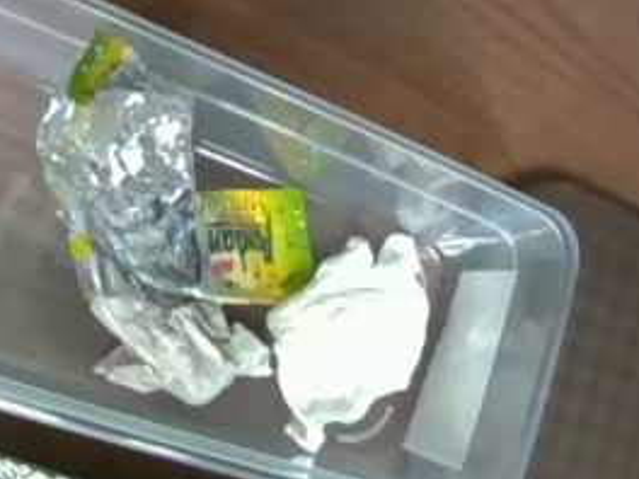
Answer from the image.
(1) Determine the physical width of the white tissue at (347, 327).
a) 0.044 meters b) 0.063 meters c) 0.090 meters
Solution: b
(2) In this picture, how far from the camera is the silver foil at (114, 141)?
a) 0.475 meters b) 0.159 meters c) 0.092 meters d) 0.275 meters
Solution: d
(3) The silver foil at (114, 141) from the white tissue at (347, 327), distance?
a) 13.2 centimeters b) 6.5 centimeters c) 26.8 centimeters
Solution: a
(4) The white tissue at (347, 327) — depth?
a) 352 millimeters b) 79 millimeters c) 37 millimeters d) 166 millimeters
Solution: a
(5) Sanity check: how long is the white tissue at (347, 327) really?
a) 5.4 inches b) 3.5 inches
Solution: b
